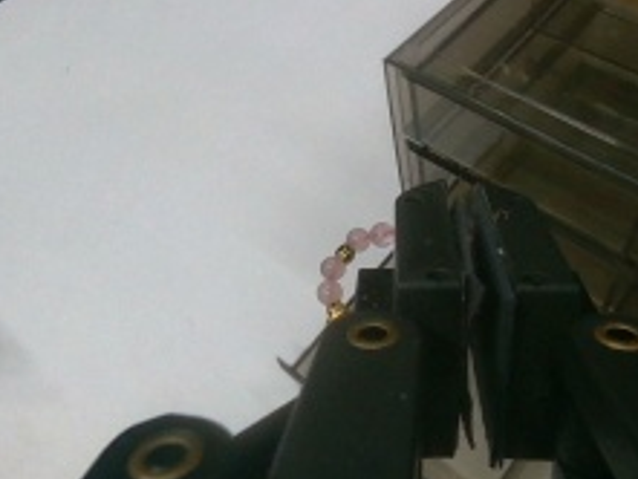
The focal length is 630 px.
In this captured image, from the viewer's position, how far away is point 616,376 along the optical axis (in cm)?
6.2

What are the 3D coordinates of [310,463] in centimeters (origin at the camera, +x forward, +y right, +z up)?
(5.5, -0.1, -1.9)

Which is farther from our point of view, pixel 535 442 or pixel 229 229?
pixel 229 229

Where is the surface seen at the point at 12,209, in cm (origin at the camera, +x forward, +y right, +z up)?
(32.1, -14.5, 1.5)

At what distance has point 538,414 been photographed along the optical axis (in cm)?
7.7

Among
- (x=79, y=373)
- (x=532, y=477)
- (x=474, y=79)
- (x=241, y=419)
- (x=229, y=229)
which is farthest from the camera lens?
(x=229, y=229)

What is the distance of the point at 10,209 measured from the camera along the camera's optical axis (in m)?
0.32

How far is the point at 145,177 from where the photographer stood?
314 mm

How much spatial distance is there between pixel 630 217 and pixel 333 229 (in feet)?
0.47

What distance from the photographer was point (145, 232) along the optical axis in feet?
0.97

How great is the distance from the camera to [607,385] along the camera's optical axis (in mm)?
61

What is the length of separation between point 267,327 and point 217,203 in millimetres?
70

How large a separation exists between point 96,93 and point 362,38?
14.8cm

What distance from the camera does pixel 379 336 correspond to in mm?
75

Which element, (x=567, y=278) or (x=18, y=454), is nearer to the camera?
(x=567, y=278)

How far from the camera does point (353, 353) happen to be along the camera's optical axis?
0.07 meters
